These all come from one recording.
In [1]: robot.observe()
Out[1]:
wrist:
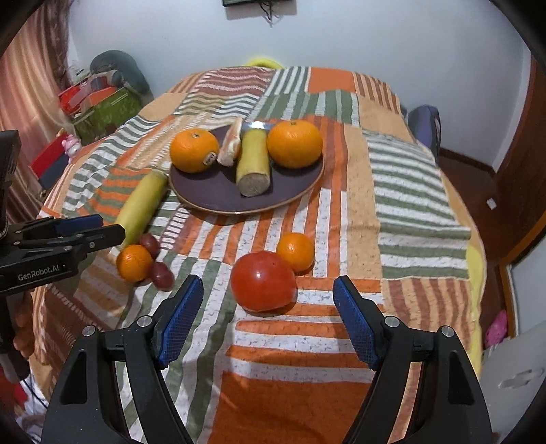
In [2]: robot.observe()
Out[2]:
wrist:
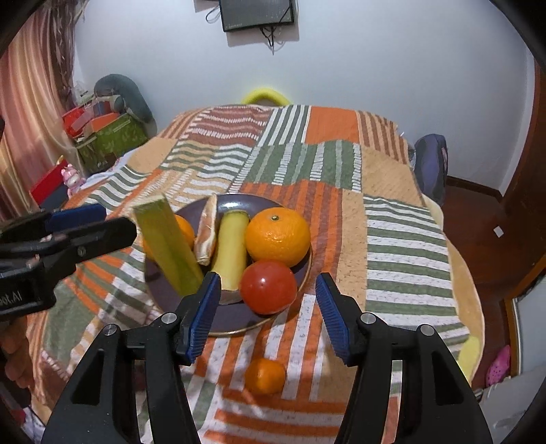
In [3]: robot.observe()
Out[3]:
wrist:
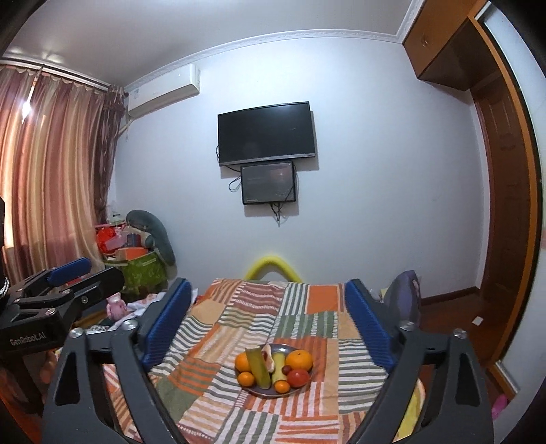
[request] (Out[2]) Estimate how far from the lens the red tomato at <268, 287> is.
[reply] Roughly 16.4 cm.
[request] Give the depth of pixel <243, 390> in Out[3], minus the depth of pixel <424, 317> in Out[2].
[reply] 21.3 cm.
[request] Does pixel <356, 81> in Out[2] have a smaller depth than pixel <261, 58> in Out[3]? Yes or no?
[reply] Yes.
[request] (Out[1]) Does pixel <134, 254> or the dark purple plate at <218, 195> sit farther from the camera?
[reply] The dark purple plate at <218, 195>.
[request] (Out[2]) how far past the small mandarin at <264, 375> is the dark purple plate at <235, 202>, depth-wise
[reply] Roughly 15.2 cm.
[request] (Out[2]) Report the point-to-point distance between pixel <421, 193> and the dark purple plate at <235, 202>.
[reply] Roughly 32.7 cm.
